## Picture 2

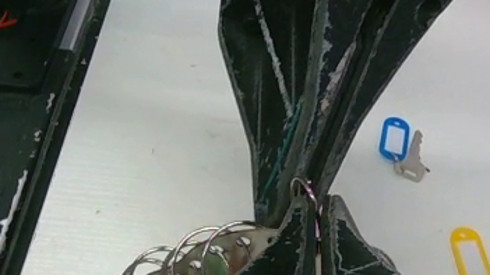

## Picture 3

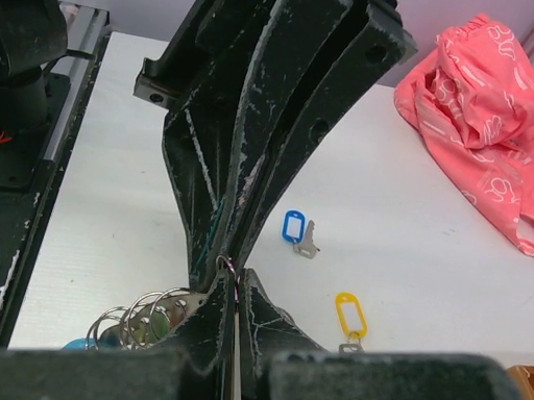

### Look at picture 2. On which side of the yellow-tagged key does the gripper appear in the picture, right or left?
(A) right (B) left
B

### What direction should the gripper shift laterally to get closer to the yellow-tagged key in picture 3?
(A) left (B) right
B

